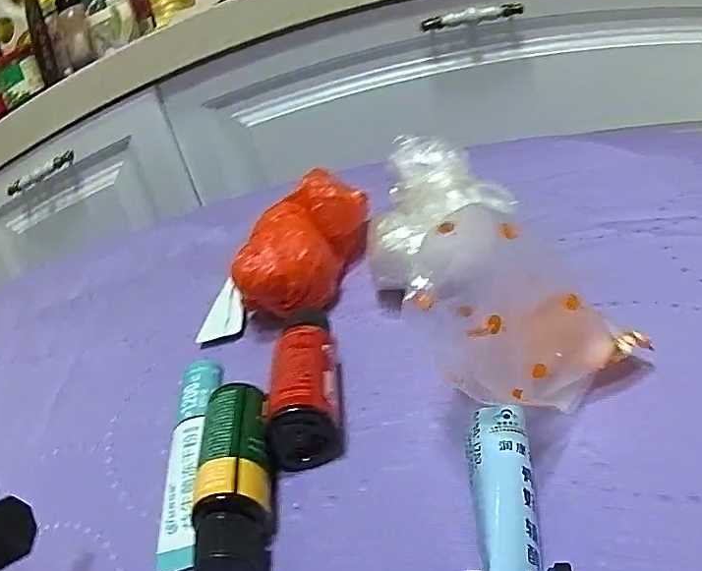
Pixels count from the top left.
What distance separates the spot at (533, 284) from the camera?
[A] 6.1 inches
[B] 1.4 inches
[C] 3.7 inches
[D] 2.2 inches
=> A
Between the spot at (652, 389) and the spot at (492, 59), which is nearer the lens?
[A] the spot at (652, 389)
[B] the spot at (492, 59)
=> A
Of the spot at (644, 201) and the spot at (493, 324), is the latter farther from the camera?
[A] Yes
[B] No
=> B
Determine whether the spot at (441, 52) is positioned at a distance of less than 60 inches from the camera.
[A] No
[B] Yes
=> B
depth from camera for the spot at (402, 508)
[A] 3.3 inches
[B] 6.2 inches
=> B
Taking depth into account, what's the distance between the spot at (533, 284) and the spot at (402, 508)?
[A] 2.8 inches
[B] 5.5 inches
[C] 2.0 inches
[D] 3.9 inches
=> A
